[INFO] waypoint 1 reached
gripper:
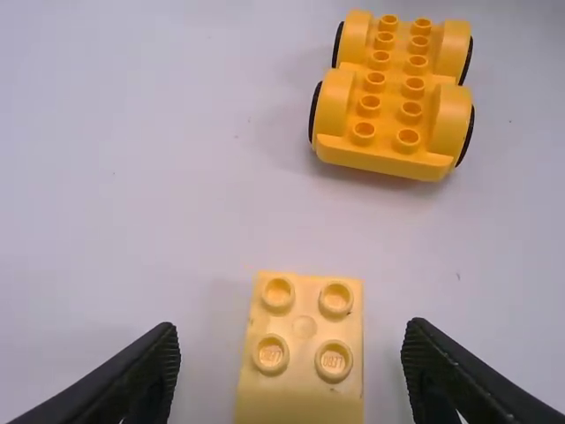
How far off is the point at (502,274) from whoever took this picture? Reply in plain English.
Relative to the camera, the point at (502,274) sits at a depth of 0.122 m.

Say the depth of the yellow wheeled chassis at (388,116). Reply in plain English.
The distance between the camera and the yellow wheeled chassis at (388,116) comes out to 0.137 m.

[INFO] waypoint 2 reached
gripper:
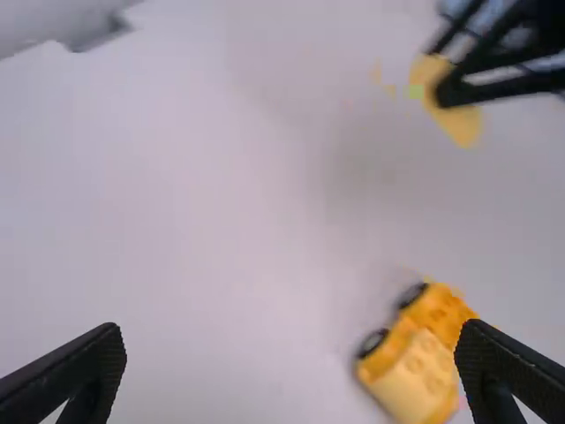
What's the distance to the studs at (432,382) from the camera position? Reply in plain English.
The studs at (432,382) have a depth from the camera of 0.203 m.

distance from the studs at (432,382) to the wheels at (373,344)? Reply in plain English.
The straight-line distance between the studs at (432,382) and the wheels at (373,344) is 0.042 m.

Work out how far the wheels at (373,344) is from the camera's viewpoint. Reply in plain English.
Measured from the camera, the wheels at (373,344) are 0.231 m away.

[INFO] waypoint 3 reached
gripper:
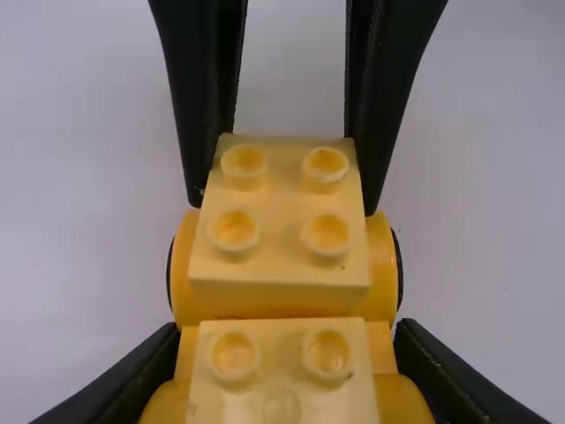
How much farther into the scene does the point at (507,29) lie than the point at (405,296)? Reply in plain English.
The camera's distance to the point at (507,29) is greater than its distance to the point at (405,296) by 0.102 m.

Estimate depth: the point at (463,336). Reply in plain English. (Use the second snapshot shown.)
Relative to the camera, the point at (463,336) sits at a depth of 0.092 m.

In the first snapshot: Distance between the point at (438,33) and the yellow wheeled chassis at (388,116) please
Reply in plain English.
As the crow flies, the point at (438,33) to the yellow wheeled chassis at (388,116) is 0.064 m.

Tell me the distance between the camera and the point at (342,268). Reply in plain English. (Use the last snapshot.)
Measured from the camera, the point at (342,268) is 0.061 m away.

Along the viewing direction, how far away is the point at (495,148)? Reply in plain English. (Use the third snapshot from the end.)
The point at (495,148) lies at roughly 0.154 m from the camera.

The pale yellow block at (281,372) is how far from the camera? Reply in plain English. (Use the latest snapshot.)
In camera coordinates, the pale yellow block at (281,372) has a depth of 0.058 m.

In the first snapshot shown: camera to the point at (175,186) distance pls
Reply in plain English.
The estimated depth of the point at (175,186) from the camera is 0.147 m.

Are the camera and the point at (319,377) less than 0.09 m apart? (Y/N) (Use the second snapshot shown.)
N

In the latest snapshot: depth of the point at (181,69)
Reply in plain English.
The picture puts the point at (181,69) at a depth of 0.064 m.

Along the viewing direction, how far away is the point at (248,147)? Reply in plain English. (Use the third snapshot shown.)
The range from the camera to the point at (248,147) is 0.072 m.

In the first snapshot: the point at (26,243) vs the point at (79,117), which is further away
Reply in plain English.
For the point at (26,243) versus the point at (79,117), the deeper object is the point at (79,117).

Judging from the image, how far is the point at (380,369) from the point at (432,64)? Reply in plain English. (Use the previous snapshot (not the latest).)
Between the point at (380,369) and the point at (432,64), the distance is 0.180 m.

